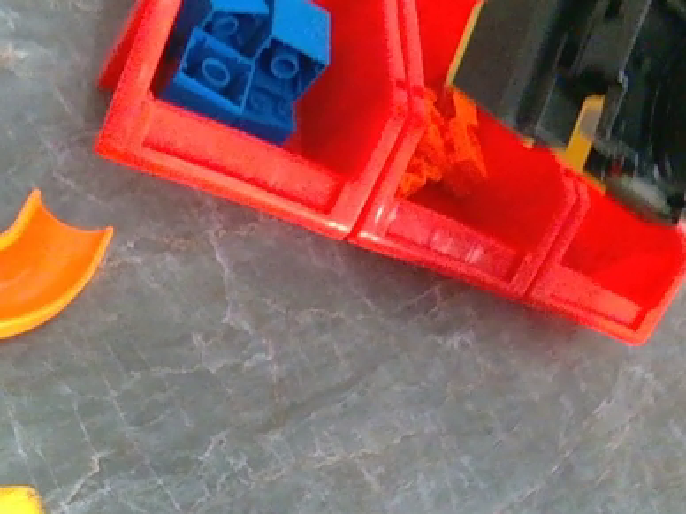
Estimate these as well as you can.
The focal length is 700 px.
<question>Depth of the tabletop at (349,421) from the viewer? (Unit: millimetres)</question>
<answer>320 millimetres</answer>
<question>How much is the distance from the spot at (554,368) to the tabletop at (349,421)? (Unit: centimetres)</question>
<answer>17.2 centimetres</answer>
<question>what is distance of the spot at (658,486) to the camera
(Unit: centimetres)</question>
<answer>44.3 centimetres</answer>
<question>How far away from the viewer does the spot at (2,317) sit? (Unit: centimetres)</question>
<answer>23.8 centimetres</answer>
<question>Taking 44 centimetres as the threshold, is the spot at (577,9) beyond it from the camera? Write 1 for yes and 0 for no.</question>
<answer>0</answer>
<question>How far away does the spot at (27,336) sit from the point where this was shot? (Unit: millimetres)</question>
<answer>253 millimetres</answer>
